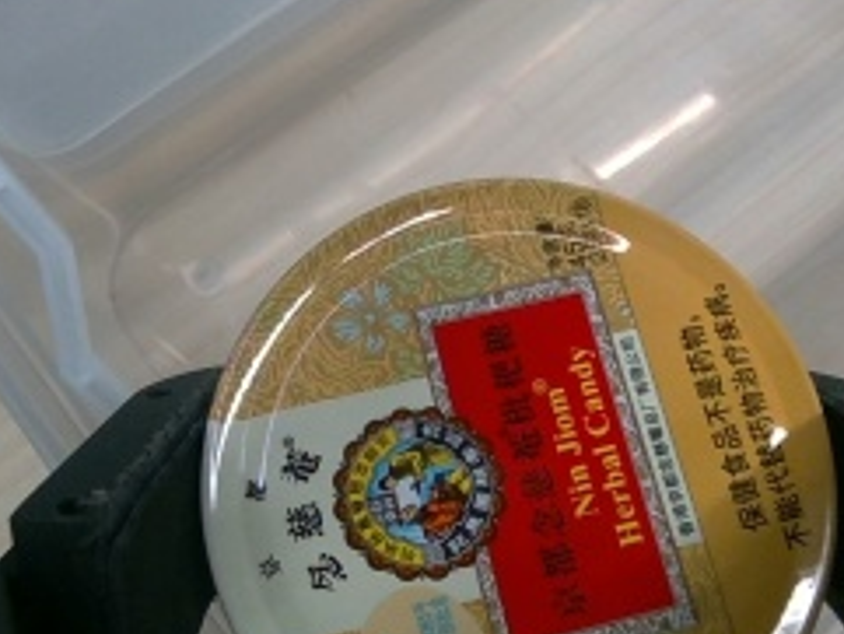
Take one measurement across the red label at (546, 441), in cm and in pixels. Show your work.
Real size ≈ 3.4 cm
Opposite edges: (513, 308), (593, 624)
Size in the image = √((593 - 513)² + (624 - 308)²) = 326 px
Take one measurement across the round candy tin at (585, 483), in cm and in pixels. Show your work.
Real size ≈ 6.6 cm
Opposite edges: (208, 483), (831, 483)
Size in the image = 831 - 208 = 623 px
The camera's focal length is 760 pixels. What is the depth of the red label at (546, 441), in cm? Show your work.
Depth = focal length · real size / size in the image = 760 · 3.4 / 326 = 7.9 cm
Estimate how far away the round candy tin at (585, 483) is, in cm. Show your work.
Depth = focal length · real size / size in the image = 760 · 6.6 / 623 = 8.1 cm
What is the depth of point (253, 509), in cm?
7.9
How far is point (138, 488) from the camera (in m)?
0.07
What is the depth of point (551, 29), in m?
0.24
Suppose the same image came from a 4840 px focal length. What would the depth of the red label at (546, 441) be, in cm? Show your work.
Depth = focal length · real size / size in the image = 4840 · 3.4 / 326 = 50.5 cm
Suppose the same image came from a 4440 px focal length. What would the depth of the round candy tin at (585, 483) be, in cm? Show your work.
Depth = focal length · real size / size in the image = 4440 · 6.6 / 623 = 47.0 cm
